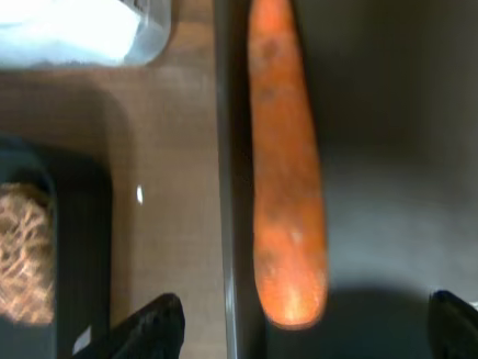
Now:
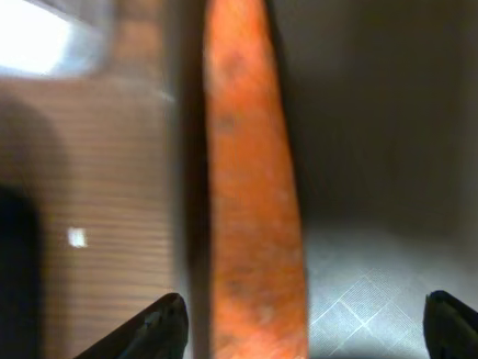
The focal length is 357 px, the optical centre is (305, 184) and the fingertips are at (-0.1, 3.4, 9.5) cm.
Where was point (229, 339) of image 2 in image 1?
[268, 257]
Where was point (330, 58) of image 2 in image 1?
[342, 46]
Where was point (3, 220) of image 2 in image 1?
[84, 180]
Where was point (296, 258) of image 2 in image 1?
[318, 196]
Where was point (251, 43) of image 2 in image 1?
[282, 35]
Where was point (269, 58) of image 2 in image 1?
[296, 46]
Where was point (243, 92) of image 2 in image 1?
[278, 72]
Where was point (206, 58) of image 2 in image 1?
[250, 48]
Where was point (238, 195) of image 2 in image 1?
[274, 148]
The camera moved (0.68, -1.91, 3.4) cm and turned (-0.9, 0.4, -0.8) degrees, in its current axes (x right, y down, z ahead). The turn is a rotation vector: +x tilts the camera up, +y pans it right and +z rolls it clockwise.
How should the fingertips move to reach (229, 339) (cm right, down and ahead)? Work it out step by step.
Match in image 1: (268, 257)
Lens distortion: small
With the camera's turn undone = (268, 257) rotated by (0.9, -0.4, 0.8) degrees = (265, 251)
Disparity in y = 251 − 339 = -88 px
Pixels from centre = 251 − 184 = 67 px
Depth = (focal length × move down − pixels from centre × move ahead) ÷ disparity = (357 × (-1.91) − 67 × 3.4) ÷ (-88) = (-681.87 − 227.8) ÷ (-88) = -909.67 ÷ (-88) = 10.3 cm
Right of the camera = (x − centre x) × depth ÷ focal length = (229 − 305) × 10.3 ÷ 357 = -2.2 cm
Down from the camera = (y − centre y) × depth ÷ focal length = (339 − 184) × 10.3 ÷ 357 = 4.5 cm
Offset = (right, down, depth) − fingertips = (-2.2, 4.5, 10.3) − (-0.1, 3.4, 9.5) = (-2.1, 1.1, 0.8) cm
Is that point where the fingertips would close? maybe
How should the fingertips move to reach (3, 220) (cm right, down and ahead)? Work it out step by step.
Match in image 1: (84, 180)
Lens distortion: small
With the camera's turn undone = (84, 180) rotated by (0.9, -0.4, 0.8) degrees = (81, 171)
Disparity in x = 81 − 3 = 78 px
Pixels from centre = 81 − 305 = -224 px
Depth = (focal length × move right − pixels from centre × move ahead) ÷ disparity = (357 × 0.68 − (-224) × 3.4) ÷ 78 = (242.76 − (-761.6)) ÷ 78 = 1004.36 ÷ 78 = 12.9 cm
Right of the camera ≈ -11.1 cm
Down from the camera ≈ 1.3 cm
Offset = (right, down, depth) − fingertips = (-11.1, 1.3, 12.9) − (-0.1, 3.4, 9.5) = (-11.0, -2.1, 3.4) cm
Is that point where the fingertips would close? no
